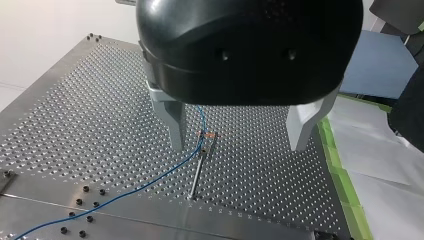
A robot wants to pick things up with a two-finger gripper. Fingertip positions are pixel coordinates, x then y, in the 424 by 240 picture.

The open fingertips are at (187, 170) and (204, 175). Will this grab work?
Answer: No

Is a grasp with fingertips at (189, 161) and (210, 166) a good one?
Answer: Yes

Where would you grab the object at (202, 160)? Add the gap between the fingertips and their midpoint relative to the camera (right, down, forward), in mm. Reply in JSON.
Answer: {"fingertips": [[192, 158], [208, 166]], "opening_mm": 34, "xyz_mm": [-28, 60, 558]}

